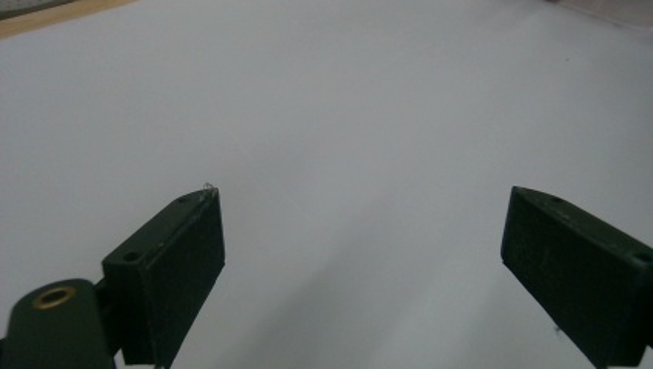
[request] Tell me the distance from the camera to the point at (190, 126). Report lengths in centimetres. Roughly is fine. Number only.
[reply] 22
[request] Less than 20 cm from the camera: is that where the point at (413, 328) is? (yes/no)
[reply] Yes.
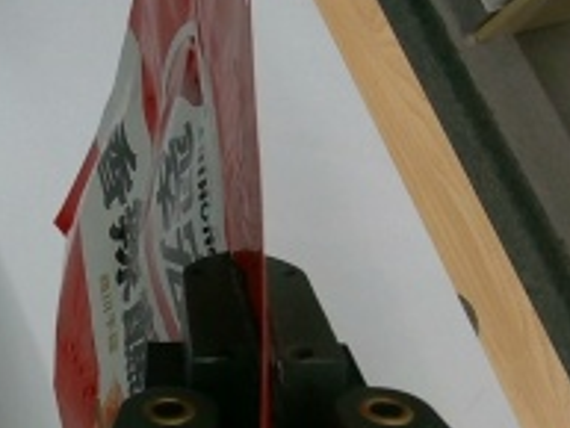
[request] Tell me the distance from the camera to the point at (228, 275). Report lengths in centimetres. Roughly is fine. Number only.
[reply] 10
[request] Less than 70 cm from the camera: is that where the point at (305, 128) is? (yes/no)
[reply] Yes.
